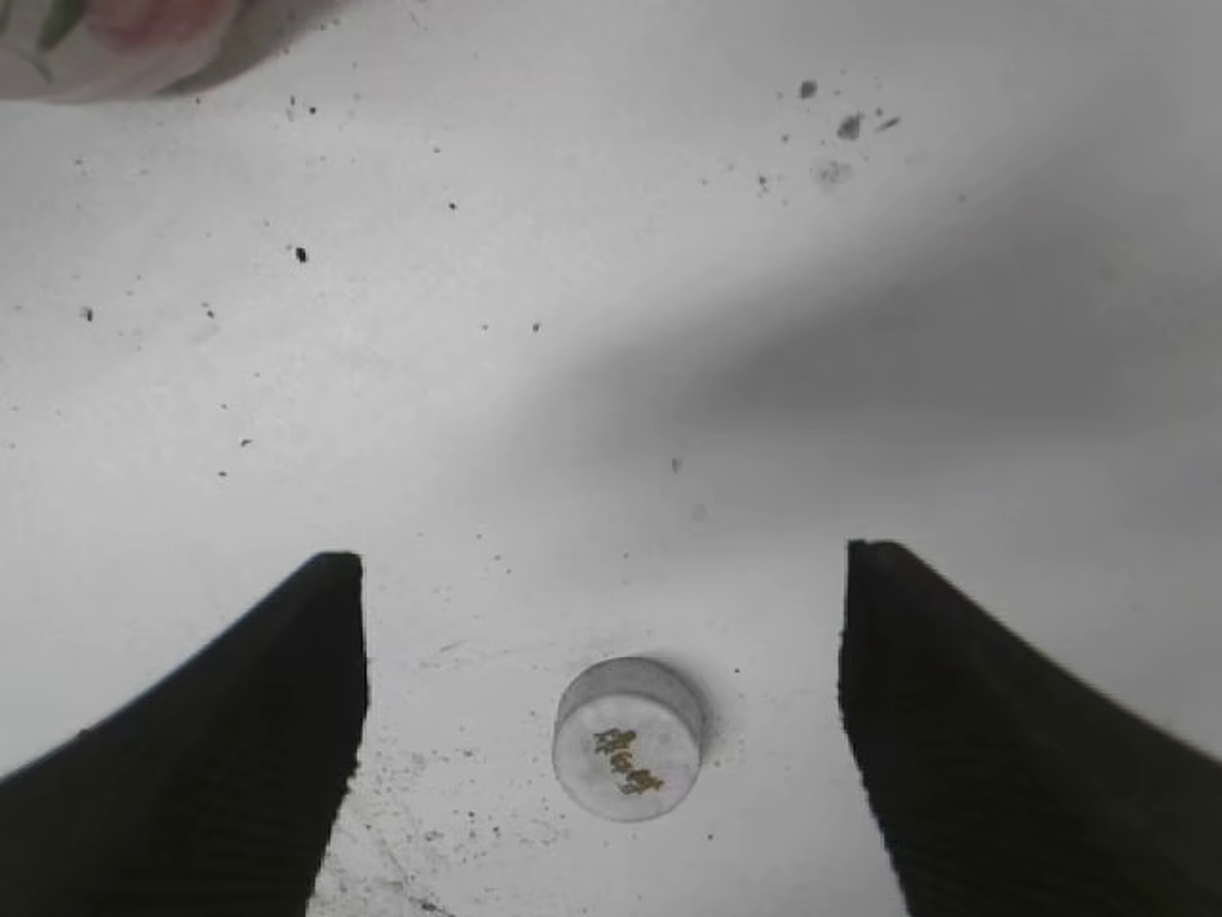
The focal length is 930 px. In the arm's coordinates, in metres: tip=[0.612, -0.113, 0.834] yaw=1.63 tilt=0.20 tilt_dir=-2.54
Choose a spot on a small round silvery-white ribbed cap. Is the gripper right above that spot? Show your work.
Small round silvery-white ribbed cap: pixel (625, 738)
Going straight down, the gripper lands at: (631, 480)
Offset right in the image ≈ 0.000 m
Offset up in the image ≈ -0.048 m
Image right, in the arm's axes = (cos(yaw), sin(yaw)) = (cos(1.63), sin(1.63)) = (-0.059, 0.998)
Image up, in the arm's axes = (-sin(yaw), cos(yaw)) = (-0.998, -0.059)
Move = offset right × image right + offset up × image up = 0.000 × (-0.059, 0.998) + (-0.048) × (-0.998, -0.059) = (0.048, 0.003) m
New position = tip + move = (0.612, -0.113) + (0.048, 0.003) = (0.660, -0.110) m
Distance to move = √(0.048² + 0.003²) = 0.048 m
Lined up (within 0.02 m)? 0.048 ≥ 0.02, so no
